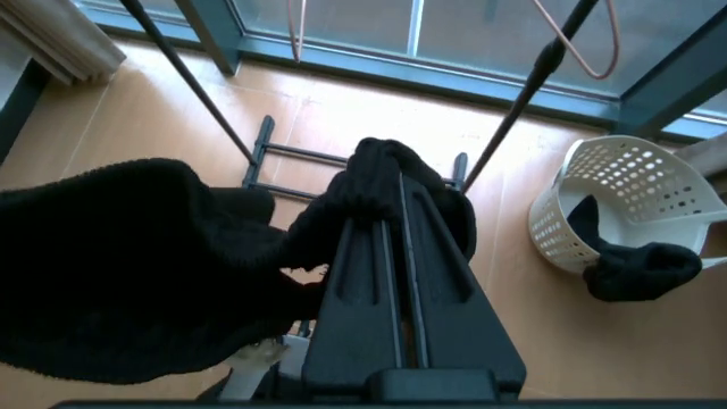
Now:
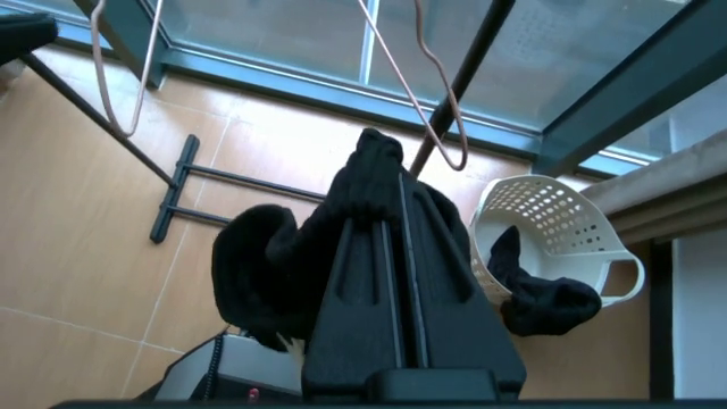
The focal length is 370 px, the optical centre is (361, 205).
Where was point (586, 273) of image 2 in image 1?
[679, 236]
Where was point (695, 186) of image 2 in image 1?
out of view
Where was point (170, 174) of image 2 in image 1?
[251, 152]
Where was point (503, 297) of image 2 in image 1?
[587, 261]
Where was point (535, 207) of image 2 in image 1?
[616, 173]
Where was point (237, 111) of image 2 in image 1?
[308, 92]
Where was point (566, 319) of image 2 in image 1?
[661, 281]
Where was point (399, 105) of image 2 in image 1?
[466, 77]
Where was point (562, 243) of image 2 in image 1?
[648, 209]
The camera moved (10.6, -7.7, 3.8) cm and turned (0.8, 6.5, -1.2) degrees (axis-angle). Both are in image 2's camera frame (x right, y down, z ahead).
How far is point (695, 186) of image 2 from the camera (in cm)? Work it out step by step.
In image 1: out of view, so can't triangulate
Estimated depth ≈ 93.7 cm
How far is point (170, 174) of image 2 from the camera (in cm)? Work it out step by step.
In image 1: (251, 152)
Lens distortion: small
With the camera's turn undone = (251, 152) rotated by (-0.8, -6.5, 1.2) degrees = (205, 152)
Shift in x = 205 - 170 = 35 px
Pixels from centre = 205 - 361 = -156 px
Depth = (focal length · move right - pixels from centre · move ahead) / shift = (370 · 10.6 - (-156) · 3.8) / 35 = (3922 - (-592.8)) / 35 = 4514.8 / 35 = 129.0 cm
